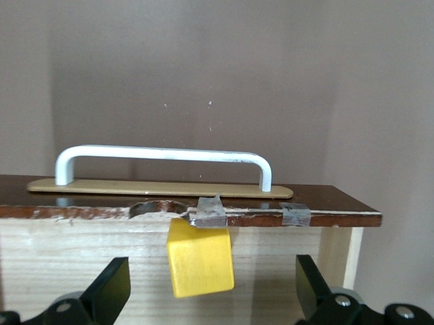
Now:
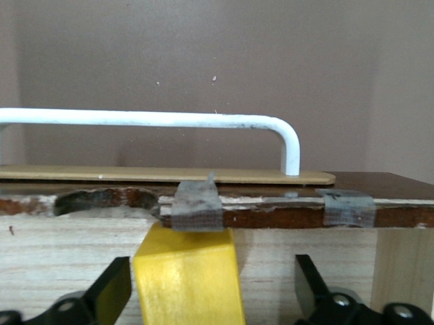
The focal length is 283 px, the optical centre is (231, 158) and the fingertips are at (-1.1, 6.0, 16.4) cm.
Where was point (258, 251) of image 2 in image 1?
[242, 237]
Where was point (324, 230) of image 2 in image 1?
[282, 227]
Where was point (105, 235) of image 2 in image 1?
[137, 226]
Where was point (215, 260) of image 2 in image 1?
[217, 244]
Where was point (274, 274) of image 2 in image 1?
[252, 252]
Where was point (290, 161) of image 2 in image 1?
[265, 183]
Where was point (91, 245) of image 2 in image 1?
[127, 233]
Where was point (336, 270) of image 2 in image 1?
[293, 250]
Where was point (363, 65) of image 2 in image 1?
[324, 97]
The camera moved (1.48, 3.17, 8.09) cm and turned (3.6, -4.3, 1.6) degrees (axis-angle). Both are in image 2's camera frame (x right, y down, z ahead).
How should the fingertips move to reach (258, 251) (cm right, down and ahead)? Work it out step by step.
In image 1: (242, 237)
Lens distortion: small
Without the rotation = (242, 237) rotated by (-3.6, 4.3, -1.6) degrees = (266, 256)
Disparity in x = 266 - 258 = 8 px, too small to triangulate
Depth ≈ 18.3 cm
Right of the camera = (x - centre x) × depth / focal length = (258 - 231) × 18.3 / 283 = 1.7 cm
Down from the camera = (y - centre y) × depth / focal length = (251 - 158) × 18.3 / 283 = 6.0 cm
Offset = (right, down, depth) - fingertips = (1.7, 6.0, 18.3) - (-1.1, 6.0, 16.4) = (2.8, 0.0, 1.9) cm
Is that point where the fingertips would close? no
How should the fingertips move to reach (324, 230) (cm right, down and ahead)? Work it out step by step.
In image 1: (282, 227)
Lens distortion: small, but the shift is too small to rely on once the turn is undone
Depth ≈ 18.3 cm
Right of the camera = (x - centre x) × depth / focal length = (324 - 231) × 18.3 / 283 = 6.0 cm
Down from the camera = (y - centre y) × depth / focal length = (230 - 158) × 18.3 / 283 = 4.7 cm
Offset = (right, down, depth) - fingertips = (6.0, 4.7, 18.3) - (-1.1, 6.0, 16.4) = (7.1, -1.3, 1.9) cm
Is that point where the fingertips would close? no
